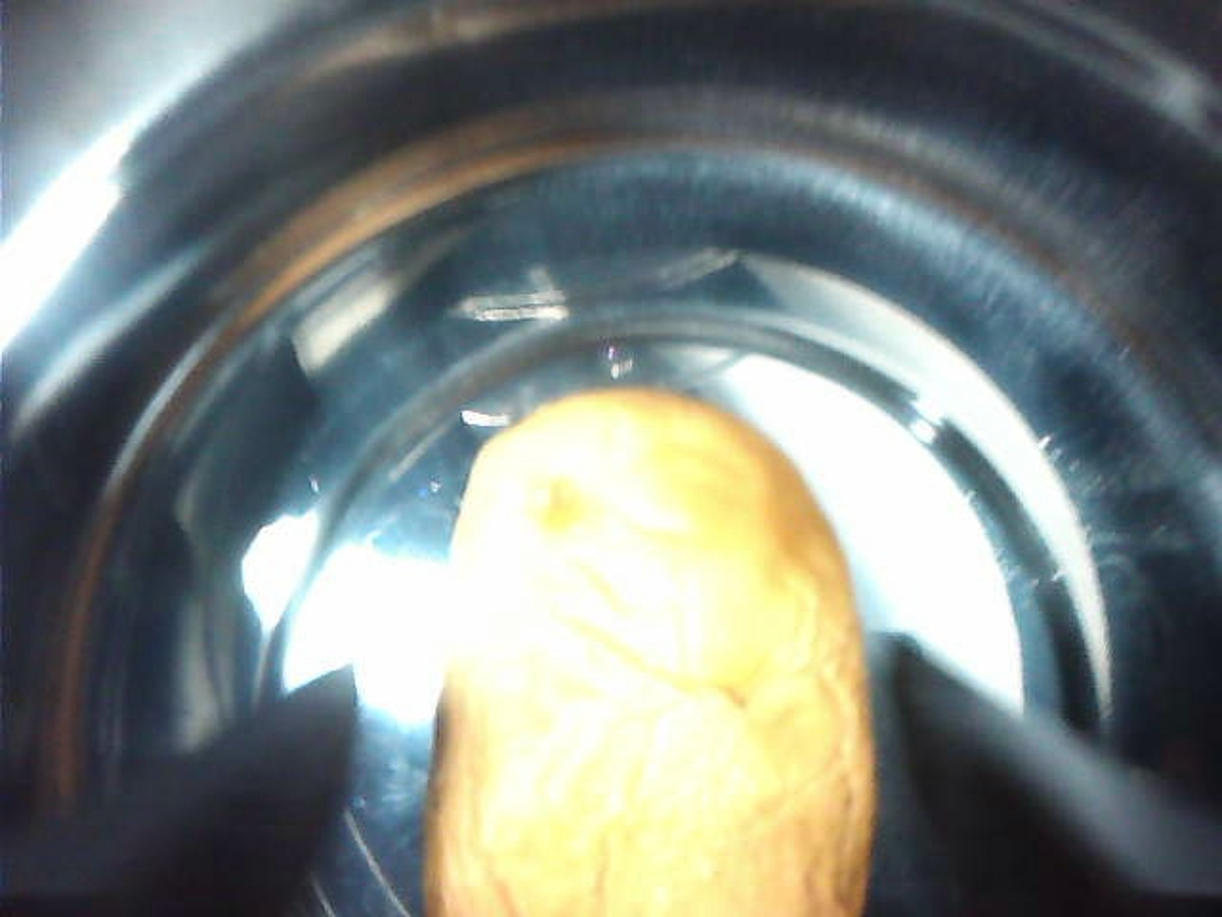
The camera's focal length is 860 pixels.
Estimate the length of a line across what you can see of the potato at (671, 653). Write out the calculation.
True size: about 4.5 cm
Edge pixels: (453, 653), (862, 653)
Size in pixels = 862 - 453 = 409 px
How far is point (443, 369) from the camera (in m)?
0.137
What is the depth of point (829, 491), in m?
0.143
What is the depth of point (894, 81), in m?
0.104
